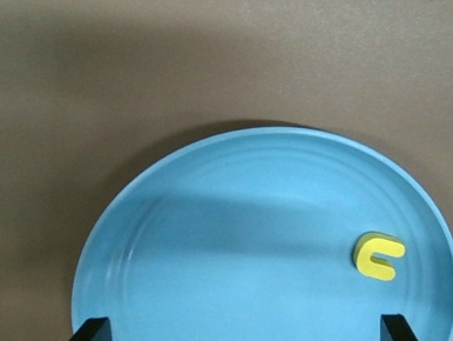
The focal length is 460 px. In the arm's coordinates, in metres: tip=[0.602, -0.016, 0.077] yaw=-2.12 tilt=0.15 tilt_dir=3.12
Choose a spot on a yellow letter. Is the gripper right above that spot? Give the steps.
Yellow letter: at (378, 255)
Spot straight below the gripper: (244, 235)
Offset right in the picture ≈ 0.072 m
Offset up in the picture ≈ -0.014 m
Picture right, in the arm's axes = (cos(yaw), sin(yaw)) = (cos(-2.12), sin(-2.12)) = (-0.522, -0.853)
Picture up, in the arm's axes = (-sin(yaw), cos(yaw)) = (0.853, -0.522)
Move = offset right * picture right + offset up * picture up = 0.072 * (-0.522, -0.853) + (-0.014) * (0.853, -0.522) = (-0.050, -0.054) m
Goal = tip + move = (0.602, -0.016) + (-0.050, -0.054) = (0.552, -0.070) m
Length of the move = sqrt((-0.050)^2 + (-0.054)^2) = 0.074 m
Lined up (within 0.02 m)? 0.074 >= 0.02, so no
